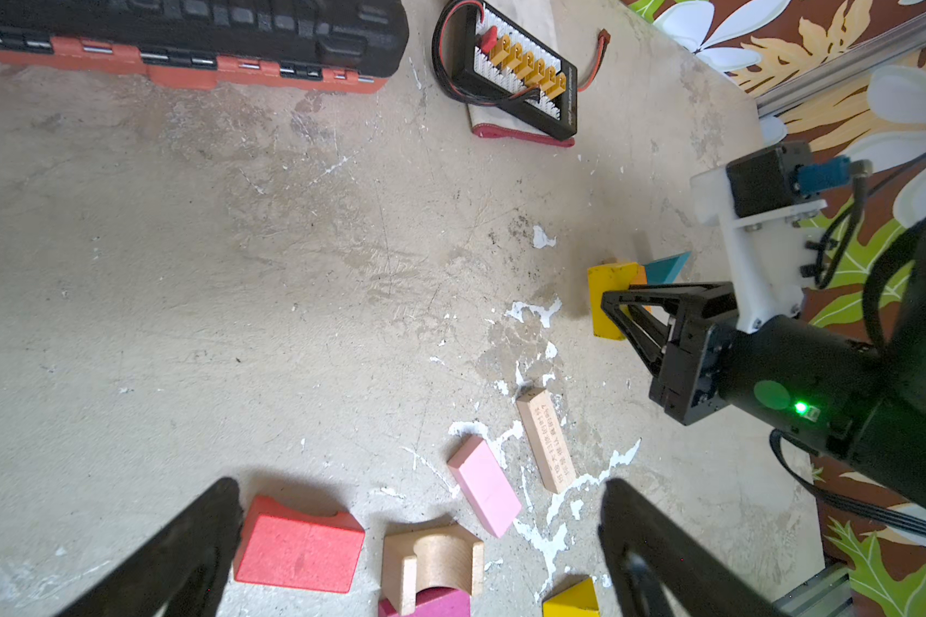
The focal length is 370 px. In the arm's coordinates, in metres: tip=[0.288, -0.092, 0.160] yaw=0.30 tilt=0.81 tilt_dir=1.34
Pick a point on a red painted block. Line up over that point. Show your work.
Red painted block: at (300, 550)
Spot straight below the gripper: (301, 432)
Error right in the picture ≈ -0.002 m
Error up in the picture ≈ -0.051 m
Picture right, in the arm's axes = (cos(yaw), sin(yaw)) = (cos(0.30), sin(0.30)) = (0.955, 0.296)
Picture up, in the arm's axes = (-sin(yaw), cos(yaw)) = (-0.296, 0.955)
Move = error right × picture right + error up × picture up = -0.002 × (0.955, 0.296) + (-0.051) × (-0.296, 0.955) = (0.013, -0.049) m
Goal = tip + move = (0.288, -0.092) + (0.013, -0.049) = (0.301, -0.141) m
Distance to move = √(0.013² + (-0.049)²) = 0.051 m
Lined up already (within 0.02 m)? 0.051 ≥ 0.02, so no
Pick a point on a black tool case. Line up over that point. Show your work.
Black tool case: at (304, 19)
Spot straight below the gripper: (301, 432)
Error right in the picture ≈ -0.023 m
Error up in the picture ≈ 0.210 m
Picture right, in the arm's axes = (cos(yaw), sin(yaw)) = (cos(0.30), sin(0.30)) = (0.955, 0.296)
Picture up, in the arm's axes = (-sin(yaw), cos(yaw)) = (-0.296, 0.955)
Move = error right × picture right + error up × picture up = -0.023 × (0.955, 0.296) + 0.210 × (-0.296, 0.955) = (-0.084, 0.194) m
Goal = tip + move = (0.288, -0.092) + (-0.084, 0.194) = (0.204, 0.102) m
Distance to move = √((-0.084)² + 0.194²) = 0.211 m
Lined up already (within 0.02 m)? 0.211 ≥ 0.02, so no
